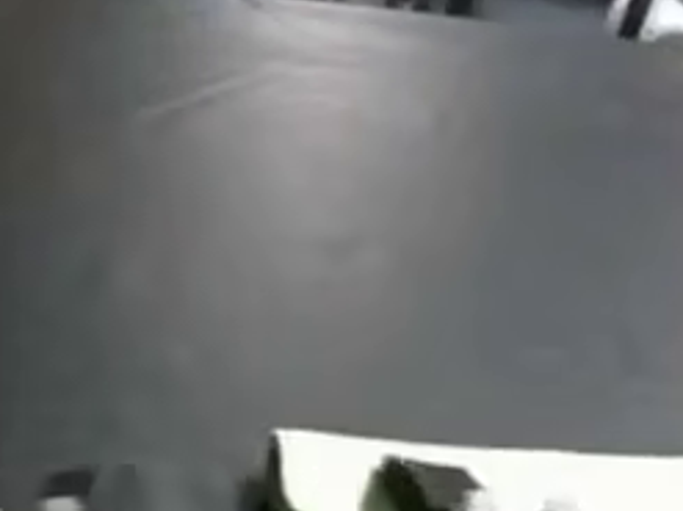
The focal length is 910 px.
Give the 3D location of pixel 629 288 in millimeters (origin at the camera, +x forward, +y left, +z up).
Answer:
(358, -107, -13)

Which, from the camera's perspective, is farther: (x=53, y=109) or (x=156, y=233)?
(x=53, y=109)

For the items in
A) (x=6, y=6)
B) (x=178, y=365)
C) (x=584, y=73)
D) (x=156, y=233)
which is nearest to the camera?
(x=178, y=365)

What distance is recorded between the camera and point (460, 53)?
1.771 feet

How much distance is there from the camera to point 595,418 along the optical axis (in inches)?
11.39

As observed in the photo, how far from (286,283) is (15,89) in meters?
0.173

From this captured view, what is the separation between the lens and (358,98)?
0.460 meters

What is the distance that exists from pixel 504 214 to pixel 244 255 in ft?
0.398

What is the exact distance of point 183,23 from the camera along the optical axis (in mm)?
499

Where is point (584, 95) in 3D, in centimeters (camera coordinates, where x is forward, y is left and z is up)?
(52.0, -13.1, 8.8)

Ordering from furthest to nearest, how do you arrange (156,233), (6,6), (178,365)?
1. (6,6)
2. (156,233)
3. (178,365)

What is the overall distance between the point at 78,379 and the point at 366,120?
0.227 meters

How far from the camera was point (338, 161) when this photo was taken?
398 mm

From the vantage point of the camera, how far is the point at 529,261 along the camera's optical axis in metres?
0.361

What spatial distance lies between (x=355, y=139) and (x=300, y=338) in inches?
5.99

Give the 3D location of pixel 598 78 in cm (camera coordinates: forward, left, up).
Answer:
(54.5, -14.5, 10.1)

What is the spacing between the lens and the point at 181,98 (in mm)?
421

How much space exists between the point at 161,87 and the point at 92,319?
179 mm

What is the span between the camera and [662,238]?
15.66 inches

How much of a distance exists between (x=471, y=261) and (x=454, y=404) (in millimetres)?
85

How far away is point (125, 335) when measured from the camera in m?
0.274

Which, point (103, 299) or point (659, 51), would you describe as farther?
point (659, 51)

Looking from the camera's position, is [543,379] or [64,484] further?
[543,379]
